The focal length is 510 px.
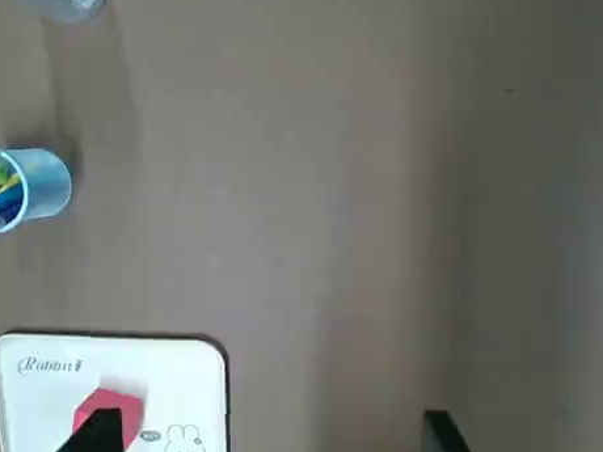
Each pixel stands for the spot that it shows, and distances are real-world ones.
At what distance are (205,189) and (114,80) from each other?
0.525ft

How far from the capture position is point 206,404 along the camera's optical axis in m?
0.642

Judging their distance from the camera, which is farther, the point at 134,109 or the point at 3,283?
the point at 3,283

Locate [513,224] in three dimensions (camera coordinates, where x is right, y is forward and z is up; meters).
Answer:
(0.246, 0.589, 0.001)

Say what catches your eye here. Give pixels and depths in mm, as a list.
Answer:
- red foam block (131, 408): 635 mm

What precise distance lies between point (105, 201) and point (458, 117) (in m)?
0.422

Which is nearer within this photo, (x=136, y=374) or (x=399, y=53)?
(x=399, y=53)

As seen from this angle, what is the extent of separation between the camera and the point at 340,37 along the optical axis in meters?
0.570

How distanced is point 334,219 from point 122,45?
31.2 centimetres

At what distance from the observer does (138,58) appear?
1.922ft

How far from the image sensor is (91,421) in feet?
0.419

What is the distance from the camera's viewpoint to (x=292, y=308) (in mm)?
619

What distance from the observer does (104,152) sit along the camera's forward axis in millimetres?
604

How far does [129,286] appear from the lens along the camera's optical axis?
2.055 feet

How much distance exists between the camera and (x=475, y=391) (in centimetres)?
62.1

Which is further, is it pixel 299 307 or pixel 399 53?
pixel 299 307

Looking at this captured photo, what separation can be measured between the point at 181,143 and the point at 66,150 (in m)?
0.140

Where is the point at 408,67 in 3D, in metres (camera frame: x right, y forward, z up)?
(0.118, 0.571, 0.175)
